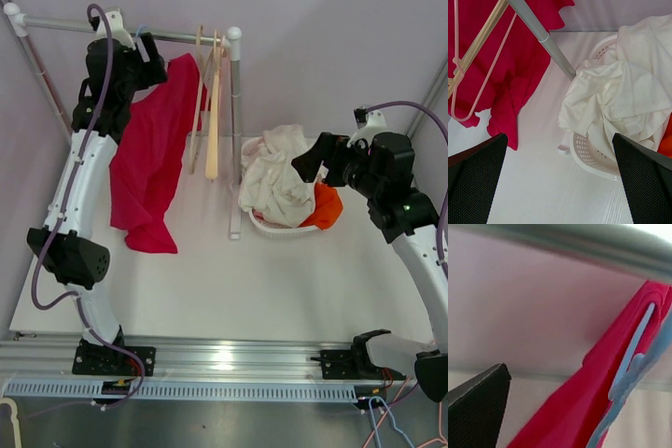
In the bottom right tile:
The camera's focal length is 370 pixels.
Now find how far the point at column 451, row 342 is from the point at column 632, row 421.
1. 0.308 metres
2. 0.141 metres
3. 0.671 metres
1
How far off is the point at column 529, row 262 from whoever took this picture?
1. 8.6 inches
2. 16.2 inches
2
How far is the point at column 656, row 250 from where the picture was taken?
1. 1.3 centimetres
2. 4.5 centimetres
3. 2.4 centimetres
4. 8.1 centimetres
4
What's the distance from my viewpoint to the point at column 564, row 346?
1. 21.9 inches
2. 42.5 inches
1
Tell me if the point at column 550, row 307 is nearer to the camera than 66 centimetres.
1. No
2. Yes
2
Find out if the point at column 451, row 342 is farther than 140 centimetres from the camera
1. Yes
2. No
2
